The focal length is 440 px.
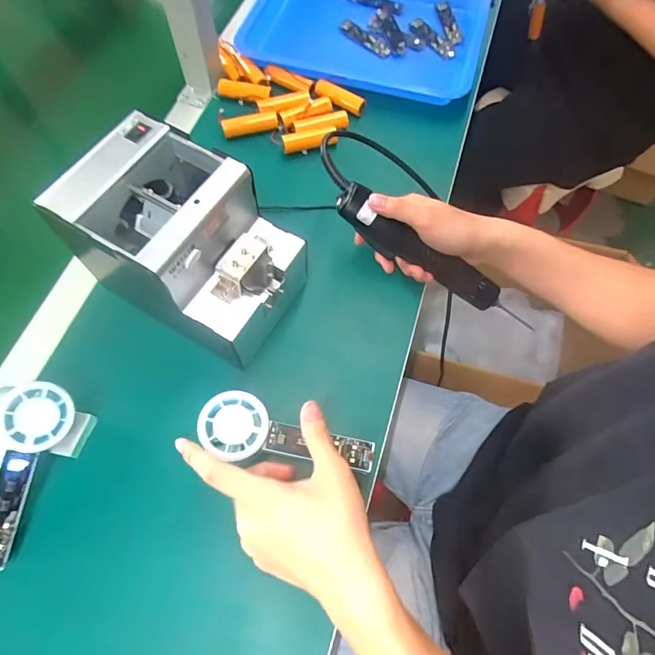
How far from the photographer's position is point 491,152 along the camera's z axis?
920 mm

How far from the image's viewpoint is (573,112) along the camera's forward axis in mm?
855

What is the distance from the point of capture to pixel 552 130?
884mm

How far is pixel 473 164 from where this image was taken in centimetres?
92.6

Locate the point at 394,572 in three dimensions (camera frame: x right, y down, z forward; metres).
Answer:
(0.081, 0.296, 0.528)

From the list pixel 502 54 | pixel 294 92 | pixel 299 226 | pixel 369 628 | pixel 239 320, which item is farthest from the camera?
pixel 502 54

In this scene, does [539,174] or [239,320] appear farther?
[539,174]

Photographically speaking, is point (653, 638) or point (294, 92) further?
point (294, 92)

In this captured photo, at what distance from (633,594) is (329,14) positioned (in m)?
0.85

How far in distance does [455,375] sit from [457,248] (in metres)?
0.45

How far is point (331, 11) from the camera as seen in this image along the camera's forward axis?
0.73 metres

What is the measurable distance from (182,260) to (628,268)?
41.2 centimetres

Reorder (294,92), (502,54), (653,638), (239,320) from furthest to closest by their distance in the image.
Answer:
1. (502,54)
2. (294,92)
3. (239,320)
4. (653,638)

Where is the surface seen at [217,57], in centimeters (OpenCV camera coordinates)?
(-14.3, -35.4, 57.2)

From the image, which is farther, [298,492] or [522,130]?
[522,130]

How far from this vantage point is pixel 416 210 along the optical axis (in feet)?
1.42

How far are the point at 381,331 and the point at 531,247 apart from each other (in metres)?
0.17

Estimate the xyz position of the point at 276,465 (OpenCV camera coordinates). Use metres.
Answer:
(-0.044, 0.119, 0.377)

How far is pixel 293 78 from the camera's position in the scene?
23.51 inches

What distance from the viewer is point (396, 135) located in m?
0.61

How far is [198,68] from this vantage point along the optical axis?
22.97 inches

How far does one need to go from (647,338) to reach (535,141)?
64.8 centimetres

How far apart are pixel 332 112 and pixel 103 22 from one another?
122.4cm
